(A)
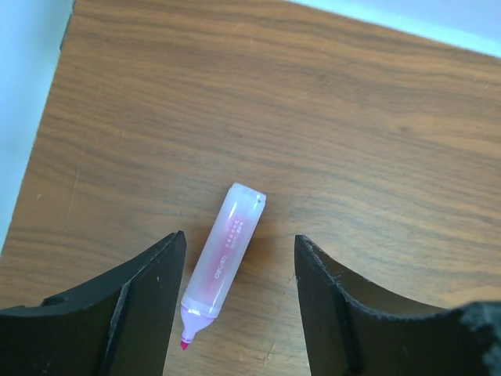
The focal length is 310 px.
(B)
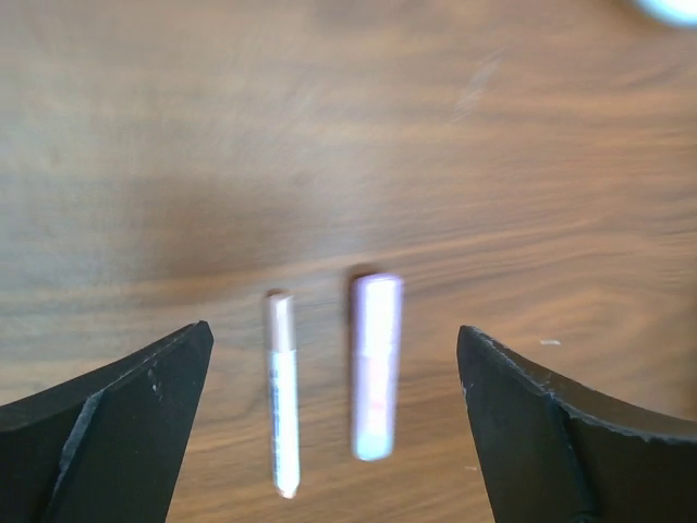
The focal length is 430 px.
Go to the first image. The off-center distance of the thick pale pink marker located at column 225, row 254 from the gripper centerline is 0.009 metres left.
